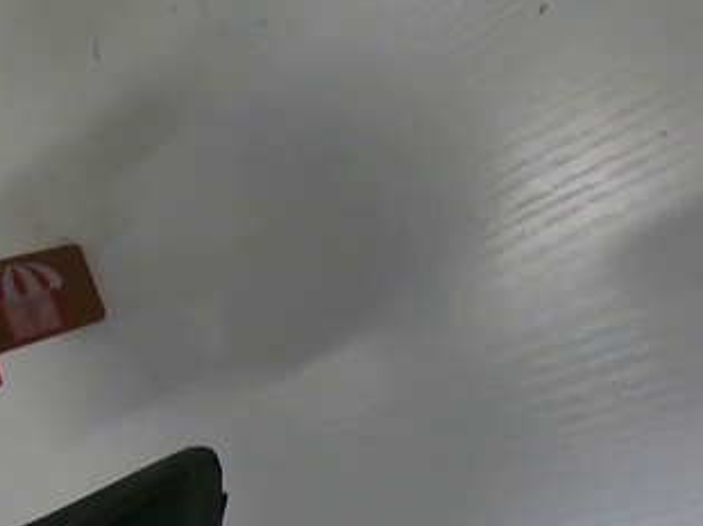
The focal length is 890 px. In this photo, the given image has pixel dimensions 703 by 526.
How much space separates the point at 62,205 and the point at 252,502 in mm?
128

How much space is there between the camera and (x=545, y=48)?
0.813ft

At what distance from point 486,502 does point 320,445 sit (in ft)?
0.206

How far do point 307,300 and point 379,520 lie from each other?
8.0 centimetres

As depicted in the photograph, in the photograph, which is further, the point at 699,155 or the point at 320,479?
the point at 320,479

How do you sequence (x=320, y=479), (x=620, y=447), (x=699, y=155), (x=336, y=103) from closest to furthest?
(x=699, y=155), (x=620, y=447), (x=336, y=103), (x=320, y=479)

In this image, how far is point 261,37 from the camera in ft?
0.959

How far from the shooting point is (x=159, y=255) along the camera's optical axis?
330 mm

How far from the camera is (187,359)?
1.096 ft

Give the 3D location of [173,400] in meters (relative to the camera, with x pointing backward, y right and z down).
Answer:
(-0.341, -0.065, 0.051)

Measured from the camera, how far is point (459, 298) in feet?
0.903

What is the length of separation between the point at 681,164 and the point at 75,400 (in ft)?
0.818

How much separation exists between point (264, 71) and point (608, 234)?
0.395 feet

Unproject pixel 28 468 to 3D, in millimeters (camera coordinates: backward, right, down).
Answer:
(-388, -132, 86)

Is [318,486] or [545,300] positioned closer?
[545,300]

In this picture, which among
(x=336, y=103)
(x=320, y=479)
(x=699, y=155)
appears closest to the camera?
(x=699, y=155)

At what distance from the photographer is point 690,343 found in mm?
241

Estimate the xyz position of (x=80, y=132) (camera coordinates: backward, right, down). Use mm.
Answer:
(-336, -93, -44)

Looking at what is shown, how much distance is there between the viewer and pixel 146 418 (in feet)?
1.148

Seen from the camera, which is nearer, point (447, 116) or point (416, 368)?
point (447, 116)

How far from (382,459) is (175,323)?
0.297 ft

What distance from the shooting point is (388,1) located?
269 millimetres

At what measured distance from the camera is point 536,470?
0.895ft
